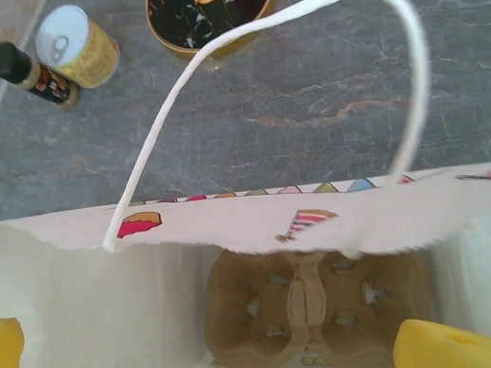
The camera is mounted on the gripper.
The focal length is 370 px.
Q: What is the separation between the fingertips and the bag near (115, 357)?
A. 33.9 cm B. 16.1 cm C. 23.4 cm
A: B
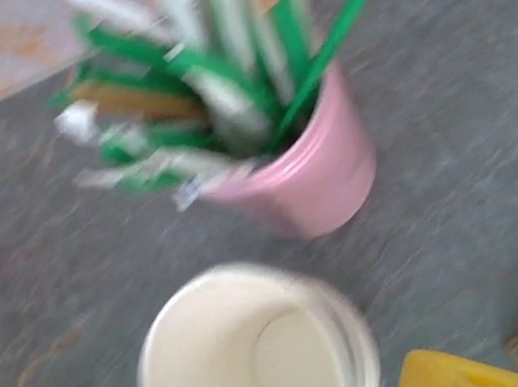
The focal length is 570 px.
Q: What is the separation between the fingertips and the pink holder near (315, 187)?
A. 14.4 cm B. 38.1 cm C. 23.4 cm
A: C
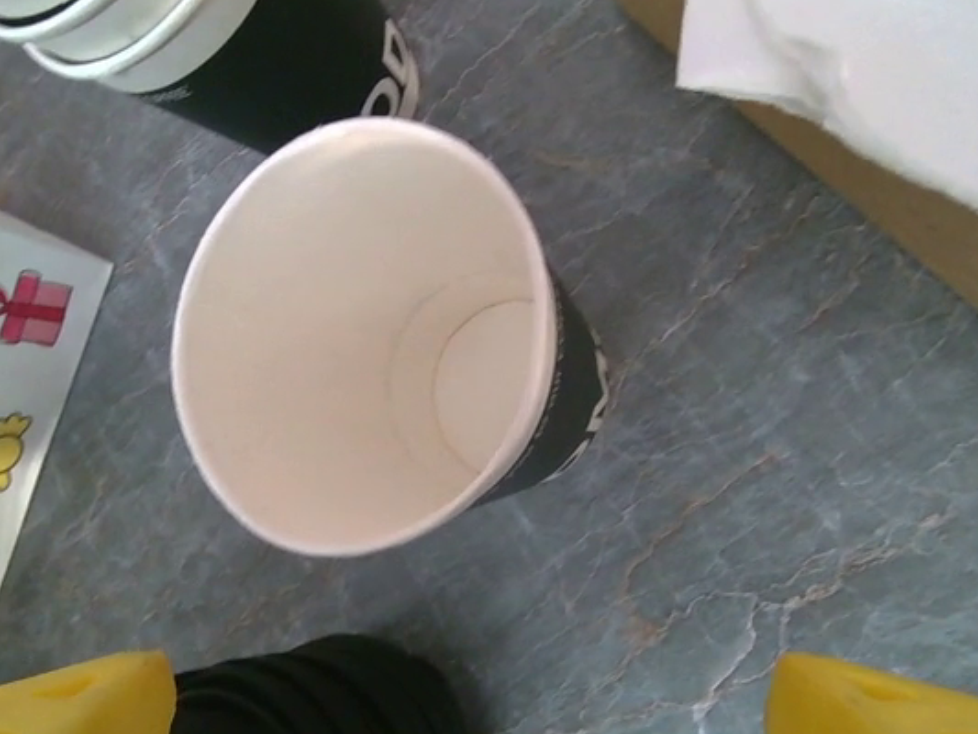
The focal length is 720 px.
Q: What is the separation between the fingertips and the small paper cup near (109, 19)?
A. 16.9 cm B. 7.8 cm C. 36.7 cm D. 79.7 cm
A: A
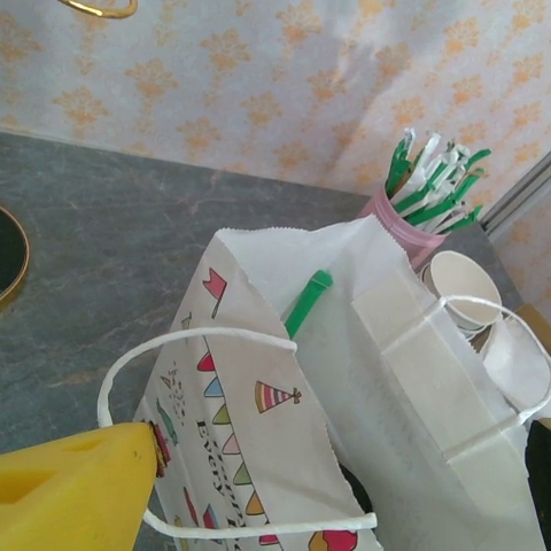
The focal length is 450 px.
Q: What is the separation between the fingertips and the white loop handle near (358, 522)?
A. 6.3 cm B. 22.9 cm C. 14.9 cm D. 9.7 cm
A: D
